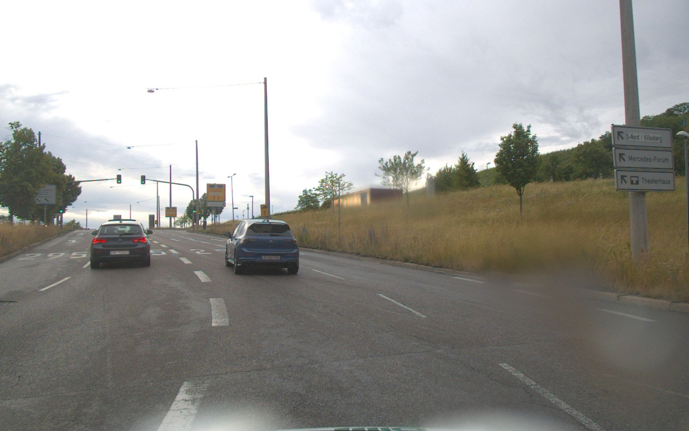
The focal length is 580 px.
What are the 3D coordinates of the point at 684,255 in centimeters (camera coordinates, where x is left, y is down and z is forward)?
(-756, 94, 1308)

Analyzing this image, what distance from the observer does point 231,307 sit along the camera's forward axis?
32.4ft

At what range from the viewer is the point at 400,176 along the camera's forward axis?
44198 millimetres

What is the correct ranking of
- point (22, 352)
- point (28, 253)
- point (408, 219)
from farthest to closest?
point (408, 219) > point (28, 253) > point (22, 352)

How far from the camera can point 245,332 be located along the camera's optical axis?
7642 millimetres

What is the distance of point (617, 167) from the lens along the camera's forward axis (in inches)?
538

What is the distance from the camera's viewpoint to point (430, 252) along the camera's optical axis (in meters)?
20.2

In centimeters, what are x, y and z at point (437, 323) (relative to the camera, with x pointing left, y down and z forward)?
(-128, 154, 844)

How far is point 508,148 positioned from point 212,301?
85.5ft

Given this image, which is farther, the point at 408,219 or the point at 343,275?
the point at 408,219

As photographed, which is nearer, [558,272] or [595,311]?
[595,311]

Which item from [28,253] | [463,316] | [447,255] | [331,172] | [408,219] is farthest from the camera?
[331,172]

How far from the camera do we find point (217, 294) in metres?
11.5

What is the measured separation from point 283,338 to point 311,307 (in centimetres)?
253

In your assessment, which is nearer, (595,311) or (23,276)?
(595,311)

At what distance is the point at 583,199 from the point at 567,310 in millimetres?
29186

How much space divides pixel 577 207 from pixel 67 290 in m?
28.7

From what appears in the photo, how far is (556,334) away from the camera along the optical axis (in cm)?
760

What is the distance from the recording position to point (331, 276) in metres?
15.5

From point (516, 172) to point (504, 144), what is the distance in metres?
1.69

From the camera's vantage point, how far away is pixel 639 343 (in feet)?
23.8

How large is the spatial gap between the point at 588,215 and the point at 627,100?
17.2 meters

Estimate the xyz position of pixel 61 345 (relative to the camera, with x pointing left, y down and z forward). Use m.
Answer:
(3.62, 1.59, 7.27)
